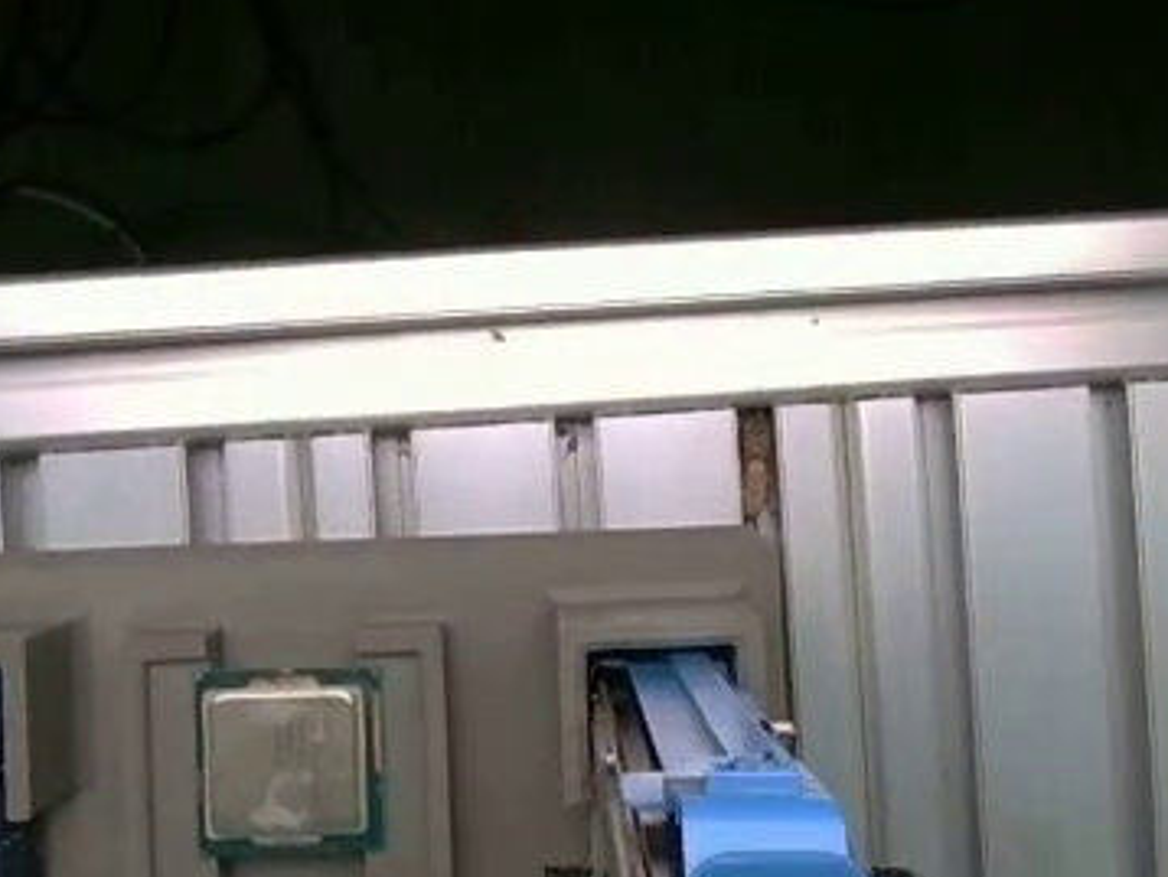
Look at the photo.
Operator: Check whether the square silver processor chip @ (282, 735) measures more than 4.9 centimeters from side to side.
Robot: no
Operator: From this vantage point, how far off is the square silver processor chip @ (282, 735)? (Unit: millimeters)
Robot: 256
